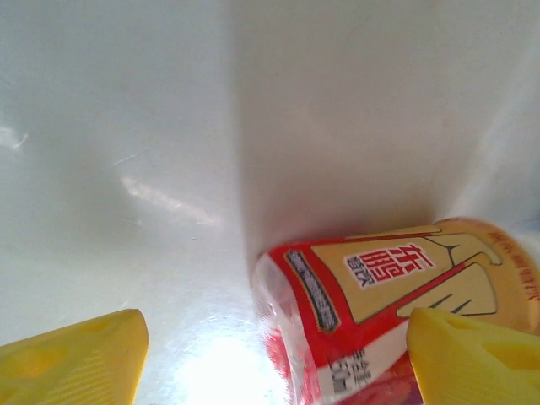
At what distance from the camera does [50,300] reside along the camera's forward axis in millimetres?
108

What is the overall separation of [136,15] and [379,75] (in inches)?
2.77

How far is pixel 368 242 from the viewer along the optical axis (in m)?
0.121

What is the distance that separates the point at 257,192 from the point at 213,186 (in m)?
0.015

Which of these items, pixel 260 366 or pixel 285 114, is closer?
pixel 285 114

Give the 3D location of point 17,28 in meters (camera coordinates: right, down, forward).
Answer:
(-0.053, -0.036, 0.069)

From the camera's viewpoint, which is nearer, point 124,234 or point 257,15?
point 257,15

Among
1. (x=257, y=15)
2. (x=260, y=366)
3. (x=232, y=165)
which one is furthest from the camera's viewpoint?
(x=260, y=366)

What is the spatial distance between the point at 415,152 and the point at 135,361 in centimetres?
11.6

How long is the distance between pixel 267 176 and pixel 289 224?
0.023m

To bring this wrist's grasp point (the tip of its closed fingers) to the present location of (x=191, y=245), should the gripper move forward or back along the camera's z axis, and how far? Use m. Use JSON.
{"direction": "forward", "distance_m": 0.021}

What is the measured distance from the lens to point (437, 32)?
0.333ft

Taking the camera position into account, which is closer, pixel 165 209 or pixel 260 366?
pixel 165 209

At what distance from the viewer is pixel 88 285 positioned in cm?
10.9

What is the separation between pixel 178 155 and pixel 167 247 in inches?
1.34

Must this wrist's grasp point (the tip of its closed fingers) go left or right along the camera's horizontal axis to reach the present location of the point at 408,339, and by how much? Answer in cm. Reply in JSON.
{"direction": "right", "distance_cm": 3.8}

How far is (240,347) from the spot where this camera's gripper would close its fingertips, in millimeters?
74

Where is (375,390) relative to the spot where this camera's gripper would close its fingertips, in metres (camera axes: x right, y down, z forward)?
(0.029, 0.020, 0.002)

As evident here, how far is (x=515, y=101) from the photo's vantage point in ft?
0.422

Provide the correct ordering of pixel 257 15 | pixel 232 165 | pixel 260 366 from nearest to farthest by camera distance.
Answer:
pixel 257 15, pixel 232 165, pixel 260 366

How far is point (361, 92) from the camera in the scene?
0.341 ft

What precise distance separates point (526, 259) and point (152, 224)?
0.449ft

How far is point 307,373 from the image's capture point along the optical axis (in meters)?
0.093

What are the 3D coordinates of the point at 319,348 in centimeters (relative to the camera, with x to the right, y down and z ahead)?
(1.3, 4.0, 9.1)

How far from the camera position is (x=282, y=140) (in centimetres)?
10.4

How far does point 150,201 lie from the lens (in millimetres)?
100

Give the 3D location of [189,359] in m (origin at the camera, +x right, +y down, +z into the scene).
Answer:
(-0.037, 0.071, 0.150)
